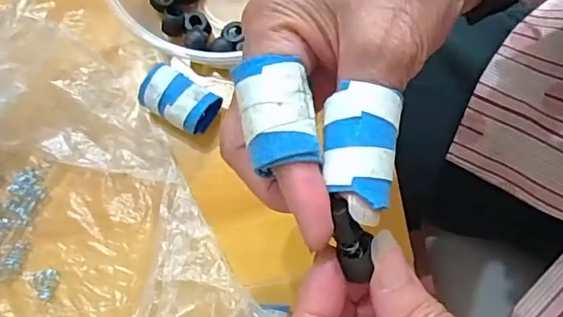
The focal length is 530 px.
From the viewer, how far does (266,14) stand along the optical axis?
180mm

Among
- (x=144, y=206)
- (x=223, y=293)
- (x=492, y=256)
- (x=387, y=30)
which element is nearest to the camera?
(x=387, y=30)

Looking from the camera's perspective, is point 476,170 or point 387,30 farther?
point 476,170

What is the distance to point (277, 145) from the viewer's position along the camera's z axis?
16.8 cm

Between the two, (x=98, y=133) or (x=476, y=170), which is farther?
(x=476, y=170)

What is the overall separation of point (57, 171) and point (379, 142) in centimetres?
21.8

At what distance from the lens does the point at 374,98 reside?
176 mm

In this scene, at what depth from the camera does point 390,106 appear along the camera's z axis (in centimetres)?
17.7

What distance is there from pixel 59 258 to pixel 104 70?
0.367 ft

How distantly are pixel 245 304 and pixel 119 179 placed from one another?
0.11 m

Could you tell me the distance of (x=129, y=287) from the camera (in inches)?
11.68

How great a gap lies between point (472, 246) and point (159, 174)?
246 millimetres

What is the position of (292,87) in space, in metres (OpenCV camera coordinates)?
(0.004, -0.023, 0.174)

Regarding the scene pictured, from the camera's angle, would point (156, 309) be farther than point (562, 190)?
No

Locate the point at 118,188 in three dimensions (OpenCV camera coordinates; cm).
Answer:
(-9.6, 1.7, 31.0)

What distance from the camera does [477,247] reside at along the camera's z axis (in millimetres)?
404

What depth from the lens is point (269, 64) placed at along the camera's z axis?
0.570 feet

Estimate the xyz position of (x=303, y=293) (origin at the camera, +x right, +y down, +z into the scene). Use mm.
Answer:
(7, 44, 172)

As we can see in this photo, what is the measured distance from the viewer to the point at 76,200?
31.0 centimetres

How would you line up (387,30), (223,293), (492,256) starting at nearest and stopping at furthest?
(387,30), (223,293), (492,256)

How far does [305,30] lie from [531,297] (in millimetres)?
241

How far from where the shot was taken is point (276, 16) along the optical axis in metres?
0.18

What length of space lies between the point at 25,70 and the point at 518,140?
30.1cm
